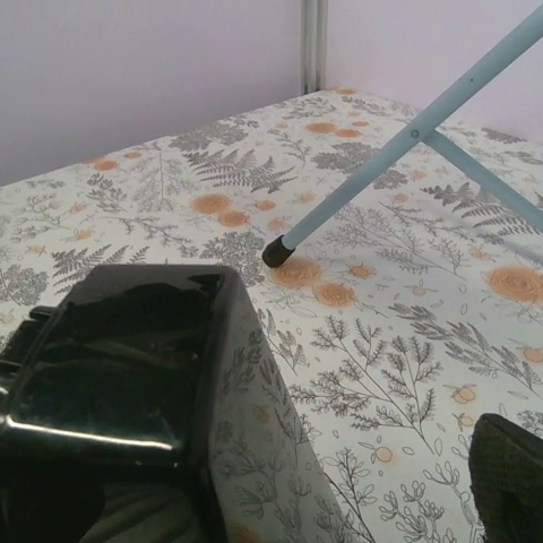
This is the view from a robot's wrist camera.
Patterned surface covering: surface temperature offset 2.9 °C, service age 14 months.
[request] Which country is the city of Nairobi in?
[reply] Kenya
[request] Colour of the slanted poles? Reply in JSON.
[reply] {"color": "light blue"}
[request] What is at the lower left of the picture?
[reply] A glossy black object, likely part of the gripper
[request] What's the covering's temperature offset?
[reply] The patterned covering's surface temperature offset is 2.9 °C.
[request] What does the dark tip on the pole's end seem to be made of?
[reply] Rubber or plastic
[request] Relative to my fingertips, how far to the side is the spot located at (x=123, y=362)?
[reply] left by 17mm
